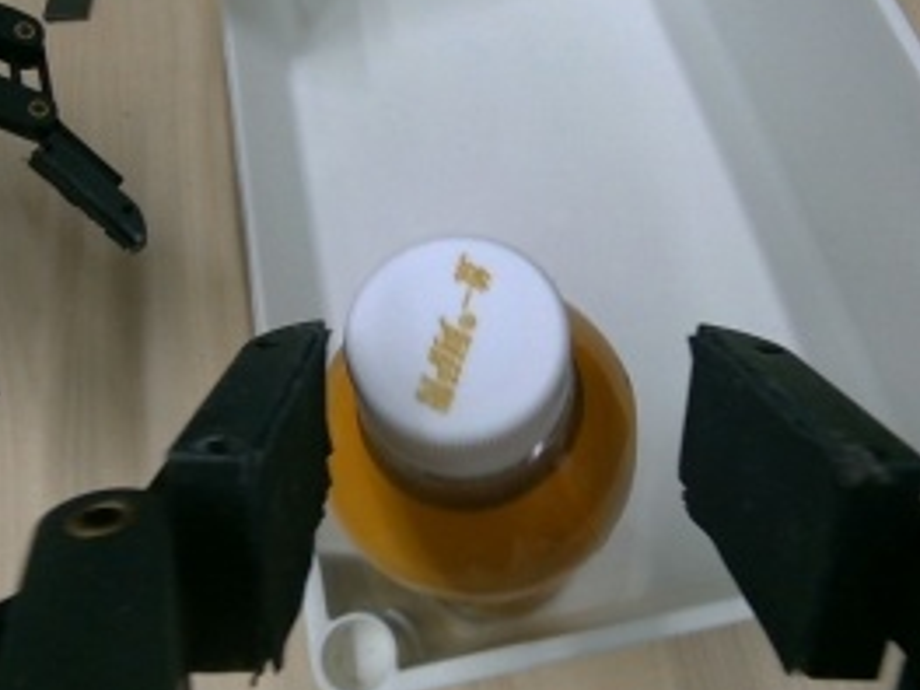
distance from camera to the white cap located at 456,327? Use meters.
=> 0.080 meters
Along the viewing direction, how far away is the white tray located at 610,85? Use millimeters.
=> 317 millimeters
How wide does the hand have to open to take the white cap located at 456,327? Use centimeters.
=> 2.3 centimeters
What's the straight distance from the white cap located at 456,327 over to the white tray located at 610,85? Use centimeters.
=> 26.7 centimeters
